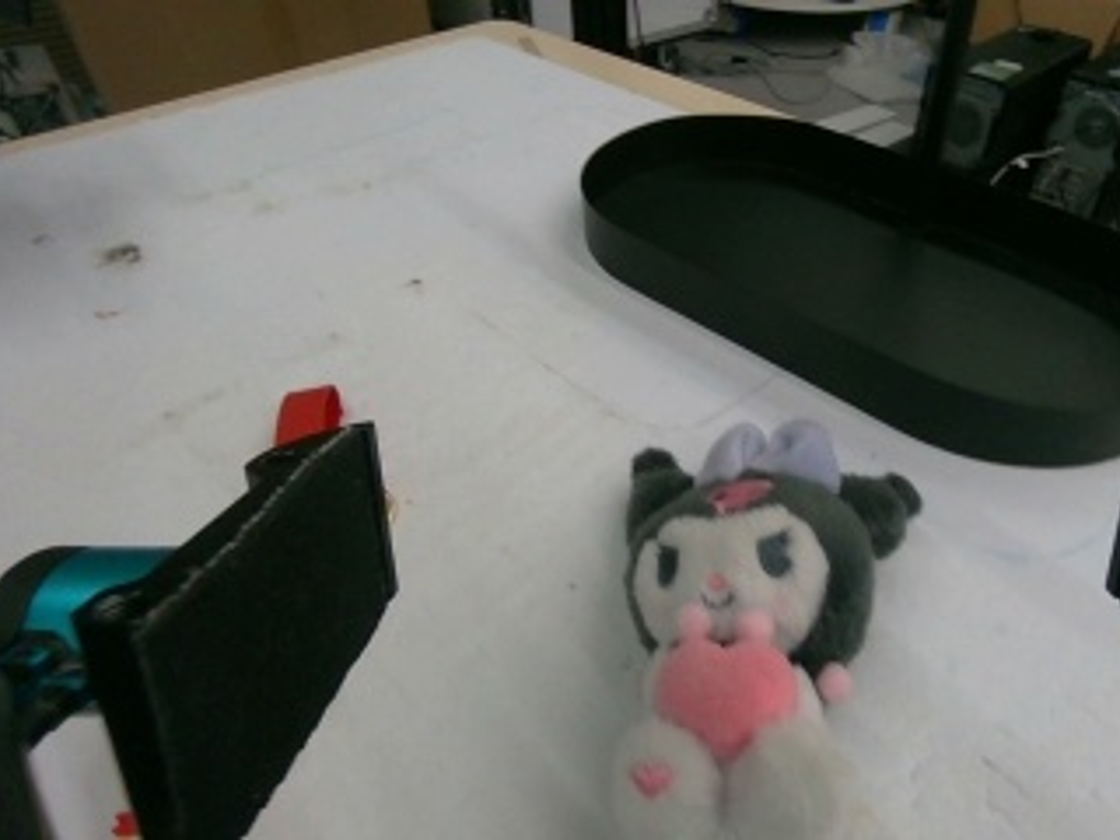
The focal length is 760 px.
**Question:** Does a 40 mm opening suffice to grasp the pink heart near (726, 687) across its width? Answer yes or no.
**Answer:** yes

